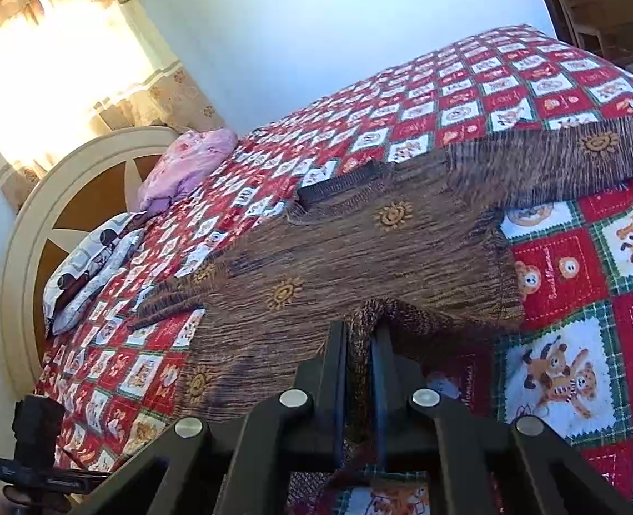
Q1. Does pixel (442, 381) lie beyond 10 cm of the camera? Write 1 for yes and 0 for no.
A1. 1

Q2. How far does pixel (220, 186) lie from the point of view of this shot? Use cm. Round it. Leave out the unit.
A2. 116

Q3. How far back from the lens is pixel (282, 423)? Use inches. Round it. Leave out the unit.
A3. 3

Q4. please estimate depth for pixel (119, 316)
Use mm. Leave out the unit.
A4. 697

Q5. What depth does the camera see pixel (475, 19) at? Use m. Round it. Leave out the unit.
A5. 1.67

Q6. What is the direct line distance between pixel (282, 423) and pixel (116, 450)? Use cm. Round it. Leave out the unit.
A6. 50

